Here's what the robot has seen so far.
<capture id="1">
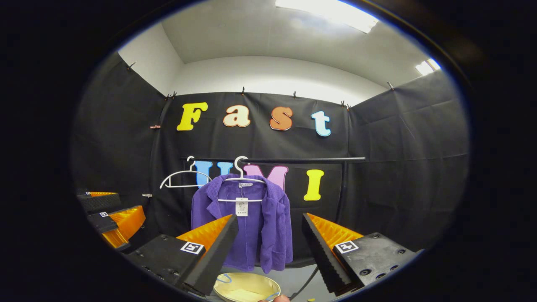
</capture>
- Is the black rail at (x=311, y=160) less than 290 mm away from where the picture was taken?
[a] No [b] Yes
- [a] No
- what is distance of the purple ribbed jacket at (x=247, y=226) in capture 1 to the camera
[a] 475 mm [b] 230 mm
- [a] 475 mm
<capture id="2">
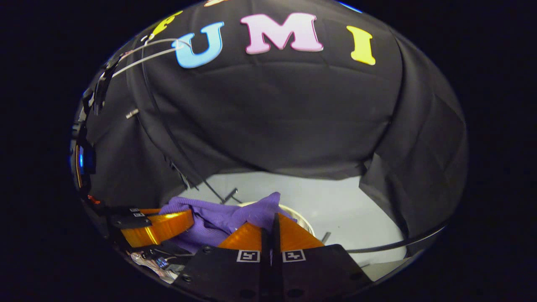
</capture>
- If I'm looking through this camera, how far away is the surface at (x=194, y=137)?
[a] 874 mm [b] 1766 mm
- [a] 874 mm
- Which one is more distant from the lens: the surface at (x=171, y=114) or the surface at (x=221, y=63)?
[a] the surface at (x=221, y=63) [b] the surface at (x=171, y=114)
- [b] the surface at (x=171, y=114)
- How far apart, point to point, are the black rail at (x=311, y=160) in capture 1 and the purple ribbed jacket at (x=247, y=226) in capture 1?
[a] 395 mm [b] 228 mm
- [a] 395 mm
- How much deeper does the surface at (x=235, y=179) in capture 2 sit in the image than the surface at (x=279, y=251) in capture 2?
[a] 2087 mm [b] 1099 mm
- [b] 1099 mm
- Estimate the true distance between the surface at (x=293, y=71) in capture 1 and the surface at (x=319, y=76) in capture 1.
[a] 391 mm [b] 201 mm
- [a] 391 mm
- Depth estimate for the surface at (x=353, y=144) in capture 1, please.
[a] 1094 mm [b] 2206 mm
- [a] 1094 mm
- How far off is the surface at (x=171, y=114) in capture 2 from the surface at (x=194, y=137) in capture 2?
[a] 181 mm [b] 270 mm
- [b] 270 mm
